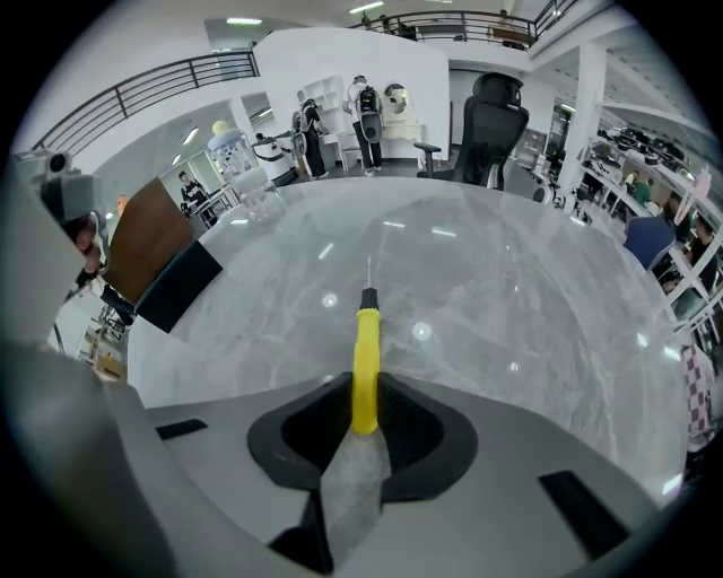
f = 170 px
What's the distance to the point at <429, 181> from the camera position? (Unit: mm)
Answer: Looking through the camera, the point at <429, 181> is about 328 mm away.
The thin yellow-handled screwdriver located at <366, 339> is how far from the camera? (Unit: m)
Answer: Relative to the camera, the thin yellow-handled screwdriver located at <366, 339> sits at a depth of 0.122 m.
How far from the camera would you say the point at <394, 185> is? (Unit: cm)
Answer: Measured from the camera, the point at <394, 185> is 33.1 cm away.
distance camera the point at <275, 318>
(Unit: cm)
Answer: In this image, the depth of the point at <275, 318> is roughly 17.2 cm.
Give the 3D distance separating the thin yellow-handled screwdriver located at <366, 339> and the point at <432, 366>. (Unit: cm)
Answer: Between the thin yellow-handled screwdriver located at <366, 339> and the point at <432, 366>, the distance is 5.6 cm.
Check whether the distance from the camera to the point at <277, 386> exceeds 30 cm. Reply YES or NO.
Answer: NO
